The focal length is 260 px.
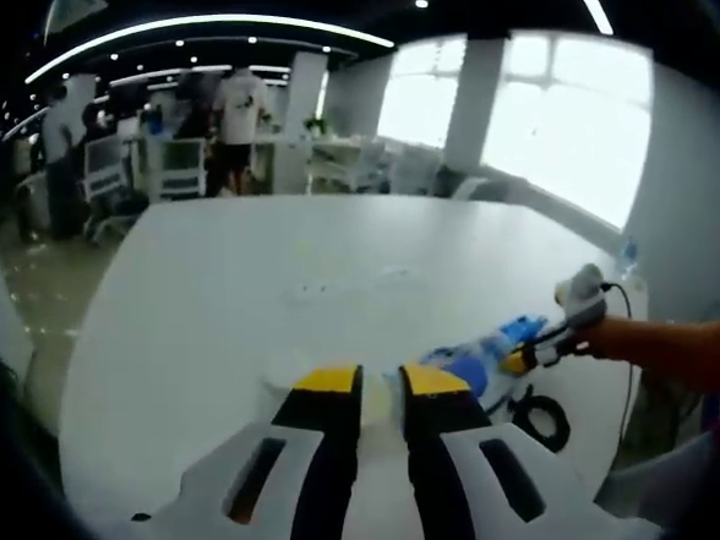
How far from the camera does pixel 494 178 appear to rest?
7.916 ft

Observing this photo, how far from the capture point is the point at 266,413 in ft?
0.87

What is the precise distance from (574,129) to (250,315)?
2709 millimetres

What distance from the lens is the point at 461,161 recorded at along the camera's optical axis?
2746 millimetres

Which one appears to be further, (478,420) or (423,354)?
(423,354)

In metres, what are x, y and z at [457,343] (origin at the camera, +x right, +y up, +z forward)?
(0.166, -0.129, 0.415)

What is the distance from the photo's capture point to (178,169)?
1.73 meters

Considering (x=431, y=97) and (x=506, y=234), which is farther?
(x=431, y=97)

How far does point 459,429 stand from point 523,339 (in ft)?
1.38

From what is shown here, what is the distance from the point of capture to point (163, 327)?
0.33 m

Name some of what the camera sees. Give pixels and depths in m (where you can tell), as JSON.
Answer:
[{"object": "tissue pack", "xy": [522, 330], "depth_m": 0.413}, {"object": "packet", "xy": [467, 367], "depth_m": 0.350}, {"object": "cable", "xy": [543, 419]}]

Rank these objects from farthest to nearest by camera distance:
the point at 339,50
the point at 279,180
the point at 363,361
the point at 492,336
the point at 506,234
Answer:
1. the point at 339,50
2. the point at 279,180
3. the point at 506,234
4. the point at 492,336
5. the point at 363,361

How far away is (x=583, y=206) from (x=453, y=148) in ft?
5.71

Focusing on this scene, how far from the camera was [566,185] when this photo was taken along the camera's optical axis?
1723 mm

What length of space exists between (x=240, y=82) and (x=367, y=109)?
123.90 inches

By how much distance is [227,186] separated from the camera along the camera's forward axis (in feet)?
7.42

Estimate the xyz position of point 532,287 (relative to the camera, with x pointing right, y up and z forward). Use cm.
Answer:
(48.7, -5.6, 62.3)

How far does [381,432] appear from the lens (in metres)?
0.27
